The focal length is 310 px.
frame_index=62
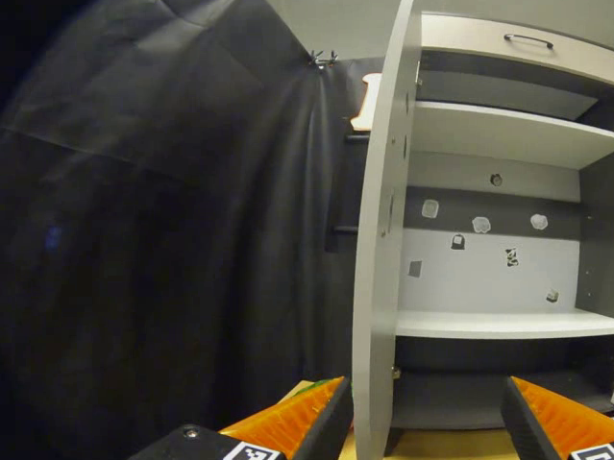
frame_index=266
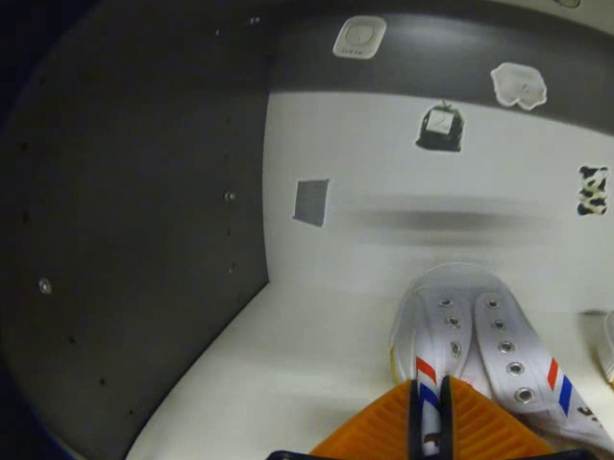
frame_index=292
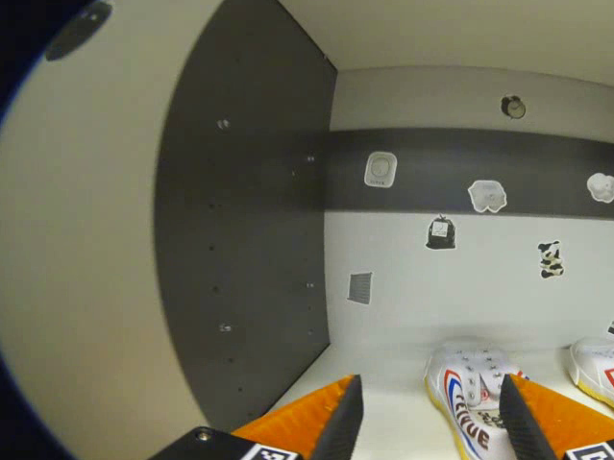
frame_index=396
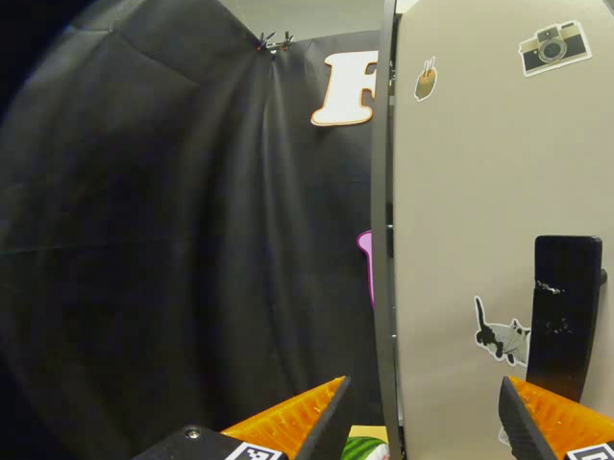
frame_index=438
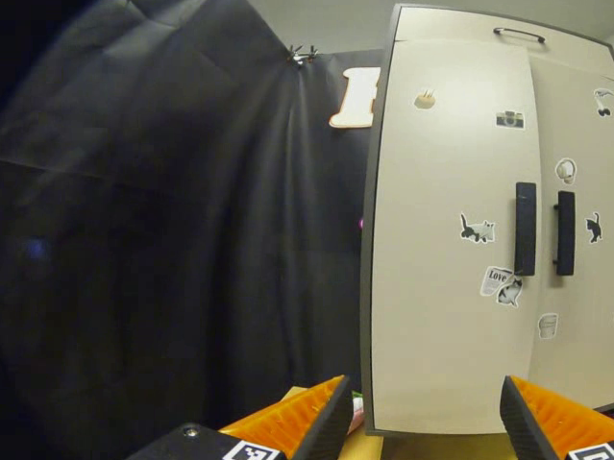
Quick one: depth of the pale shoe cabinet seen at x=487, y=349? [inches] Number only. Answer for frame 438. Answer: 11.6
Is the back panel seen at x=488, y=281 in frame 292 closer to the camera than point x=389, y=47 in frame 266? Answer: no
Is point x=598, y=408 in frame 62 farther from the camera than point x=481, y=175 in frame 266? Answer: yes
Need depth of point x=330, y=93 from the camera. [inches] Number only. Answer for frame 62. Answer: 40.4
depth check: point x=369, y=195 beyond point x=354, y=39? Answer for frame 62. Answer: no
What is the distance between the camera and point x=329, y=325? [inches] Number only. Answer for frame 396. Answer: 29.3
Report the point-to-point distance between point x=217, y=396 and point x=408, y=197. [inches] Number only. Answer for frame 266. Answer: 8.1
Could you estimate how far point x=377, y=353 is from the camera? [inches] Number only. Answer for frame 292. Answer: 13.2
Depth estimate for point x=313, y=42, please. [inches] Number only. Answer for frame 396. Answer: 32.2
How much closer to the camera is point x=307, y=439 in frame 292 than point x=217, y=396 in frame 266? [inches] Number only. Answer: 2.9
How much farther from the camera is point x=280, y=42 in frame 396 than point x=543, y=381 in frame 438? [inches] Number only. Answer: 21.1
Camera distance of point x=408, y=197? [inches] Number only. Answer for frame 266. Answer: 8.6
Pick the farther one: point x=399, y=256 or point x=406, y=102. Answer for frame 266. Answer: point x=399, y=256
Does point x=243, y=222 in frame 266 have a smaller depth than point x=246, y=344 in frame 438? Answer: yes
